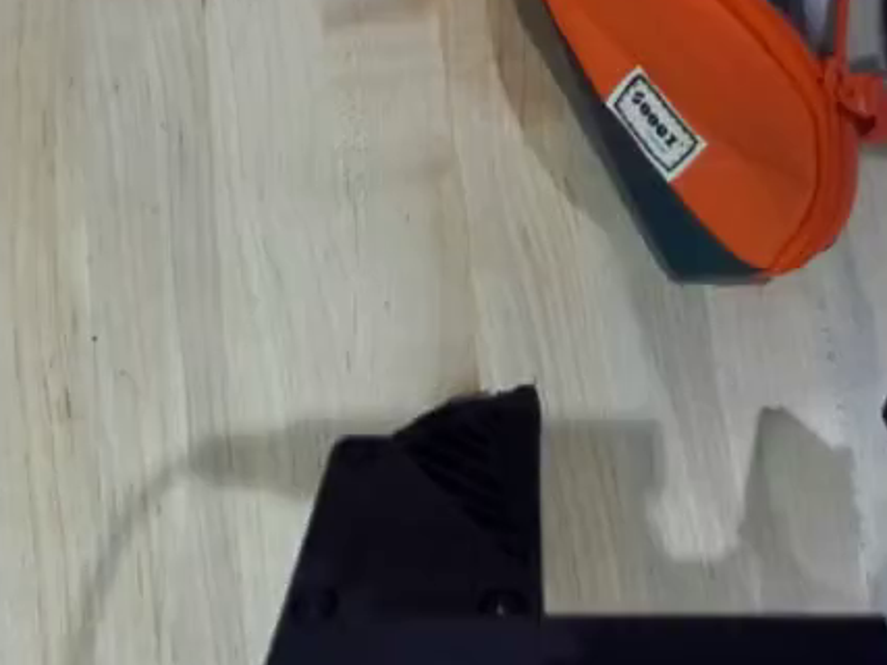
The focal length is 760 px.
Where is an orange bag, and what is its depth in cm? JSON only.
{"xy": [738, 117], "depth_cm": 24.0}
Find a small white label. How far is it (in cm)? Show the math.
Location: (667, 138)
Edges: (619, 85), (688, 163)
Apparent size = √((688 - 619)² + (163 - 85)²) = 104 px
Physical size ≈ 3.7 cm
Depth = focal length · physical size / apparent size = 760 · 3.7 / 104 = 27.0 cm
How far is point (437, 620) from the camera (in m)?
0.104
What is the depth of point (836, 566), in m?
0.286
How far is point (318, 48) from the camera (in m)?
0.300
